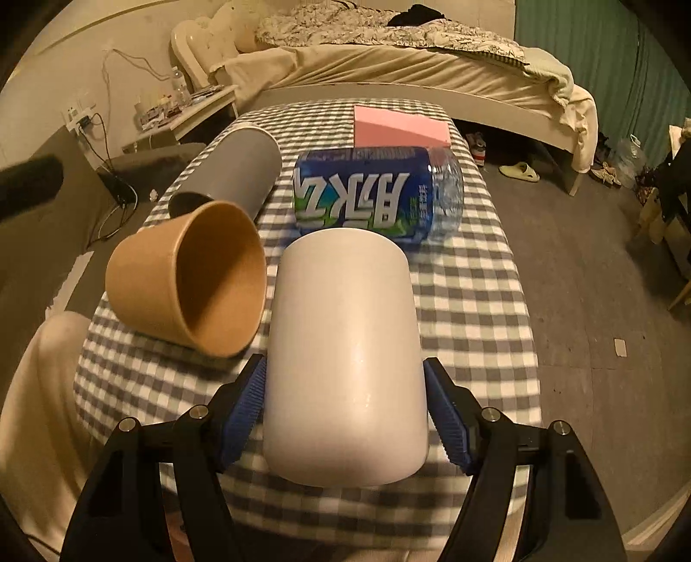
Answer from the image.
**Which is closer to where the photo was taken from, the spot at column 234, row 104 or the spot at column 528, row 402?
A. the spot at column 234, row 104
B. the spot at column 528, row 402**
B.

**What's the distance to the spot at column 513, row 383 from the camera position?
A. 245 millimetres
B. 133 millimetres**
B.

**From the camera, how far is the spot at column 362, row 122?
A. 209 millimetres
B. 411 millimetres**
A.

**I'm trying to figure out if the spot at column 364, row 315 or the spot at column 260, row 446 is closer to the camera. Which?
A. the spot at column 364, row 315
B. the spot at column 260, row 446**
A.

**So is the spot at column 297, row 391 further from the camera than 60 millimetres, would you say?
A. Yes
B. No**
A.

